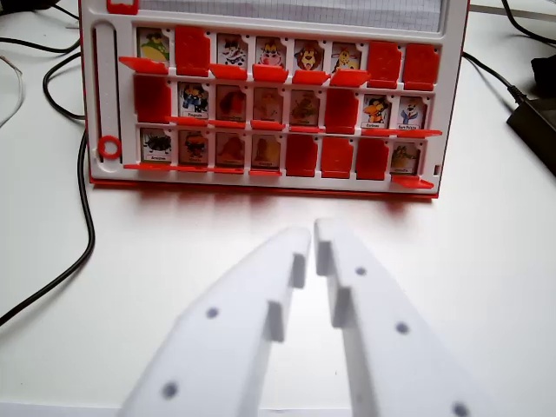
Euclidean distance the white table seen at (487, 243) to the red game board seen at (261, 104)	0.228 meters
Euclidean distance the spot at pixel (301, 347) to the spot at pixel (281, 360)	0.016 meters
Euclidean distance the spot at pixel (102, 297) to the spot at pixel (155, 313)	0.040 meters
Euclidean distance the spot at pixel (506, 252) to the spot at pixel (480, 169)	0.095 meters
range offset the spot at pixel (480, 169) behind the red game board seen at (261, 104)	0.058 meters
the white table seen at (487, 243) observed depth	0.260 meters
